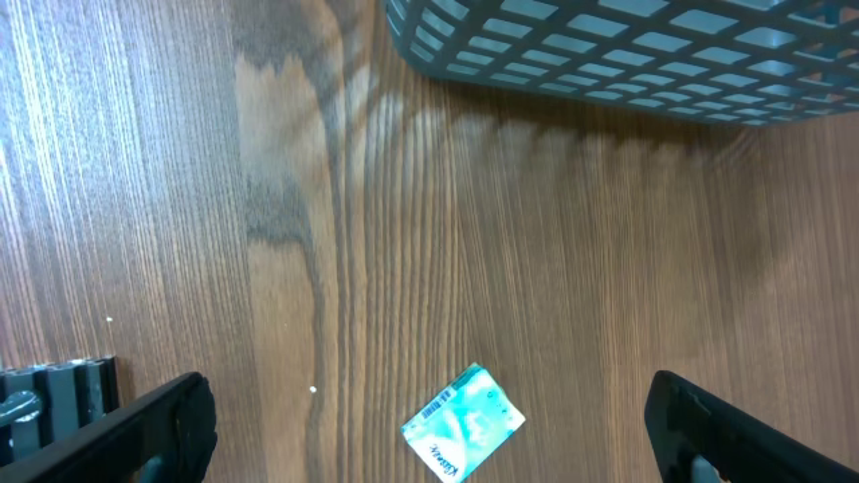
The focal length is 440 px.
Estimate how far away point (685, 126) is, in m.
0.392
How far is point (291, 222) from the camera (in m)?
0.303
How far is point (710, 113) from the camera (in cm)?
32.7
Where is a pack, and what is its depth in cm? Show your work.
Location: (462, 423)
Edges: (436, 395), (490, 454)
Size in the image = sqrt((490 - 436)^2 + (454 - 395)^2) = 80 px
Physical size: about 5.7 cm
Distance from the camera = focal length * physical size / size in the image = 440 * 5.7 / 80 = 31.4 cm
